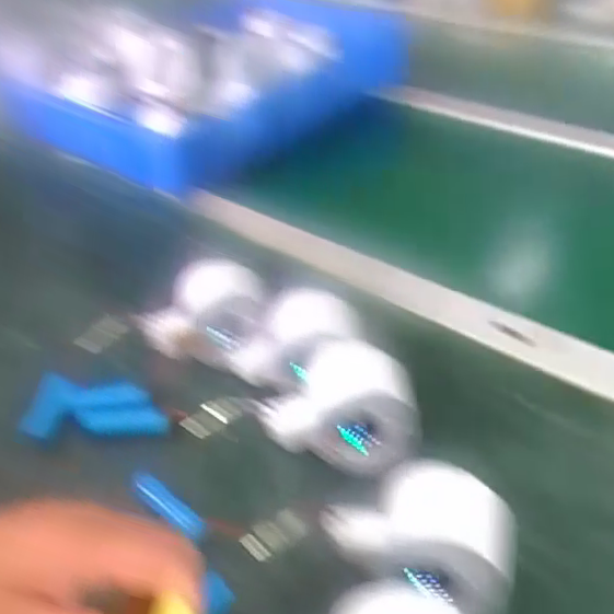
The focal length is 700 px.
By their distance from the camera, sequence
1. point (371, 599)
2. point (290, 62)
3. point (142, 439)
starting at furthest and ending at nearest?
1. point (290, 62)
2. point (142, 439)
3. point (371, 599)

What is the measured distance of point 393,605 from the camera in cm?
29.7

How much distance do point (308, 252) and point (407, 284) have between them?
0.099 metres

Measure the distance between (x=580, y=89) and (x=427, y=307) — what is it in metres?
0.804

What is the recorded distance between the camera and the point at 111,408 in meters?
0.447

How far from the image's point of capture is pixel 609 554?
14.34 inches

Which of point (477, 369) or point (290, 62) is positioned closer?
point (477, 369)

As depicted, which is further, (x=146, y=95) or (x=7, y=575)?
(x=146, y=95)

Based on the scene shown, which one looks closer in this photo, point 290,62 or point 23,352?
point 23,352

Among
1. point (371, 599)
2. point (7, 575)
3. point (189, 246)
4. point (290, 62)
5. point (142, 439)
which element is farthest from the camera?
point (290, 62)

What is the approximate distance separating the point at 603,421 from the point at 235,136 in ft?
1.397

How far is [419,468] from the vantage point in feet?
1.146

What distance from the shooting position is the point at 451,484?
1.118 ft

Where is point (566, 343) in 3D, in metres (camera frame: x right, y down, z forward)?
(0.181, 0.025, 0.484)

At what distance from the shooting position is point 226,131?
26.30 inches

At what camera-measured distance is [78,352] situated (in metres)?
0.507

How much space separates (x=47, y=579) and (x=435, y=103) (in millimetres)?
696

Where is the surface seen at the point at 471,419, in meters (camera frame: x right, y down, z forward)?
(0.106, 0.072, 0.447)

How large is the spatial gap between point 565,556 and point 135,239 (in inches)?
16.83

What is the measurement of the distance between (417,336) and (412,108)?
0.433 m

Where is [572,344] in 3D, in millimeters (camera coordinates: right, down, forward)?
(184, 26, 480)

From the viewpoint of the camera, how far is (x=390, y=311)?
21.09 inches

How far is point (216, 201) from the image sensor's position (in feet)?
2.123
